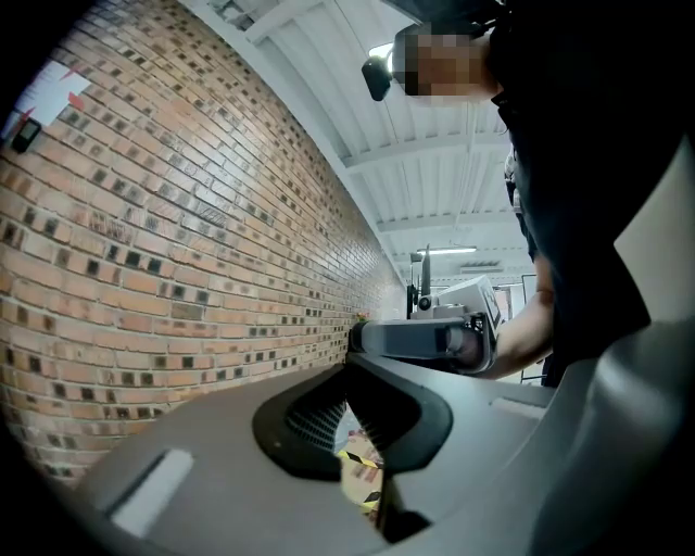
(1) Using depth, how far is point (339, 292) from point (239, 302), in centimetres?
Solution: 94.9 centimetres
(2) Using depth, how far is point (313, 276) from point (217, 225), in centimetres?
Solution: 69.1 centimetres
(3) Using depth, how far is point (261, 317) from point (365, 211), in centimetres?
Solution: 204.6 centimetres
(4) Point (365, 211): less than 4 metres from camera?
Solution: Yep
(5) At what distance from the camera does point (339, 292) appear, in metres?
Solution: 1.493 metres
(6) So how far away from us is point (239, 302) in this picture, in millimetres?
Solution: 629 millimetres
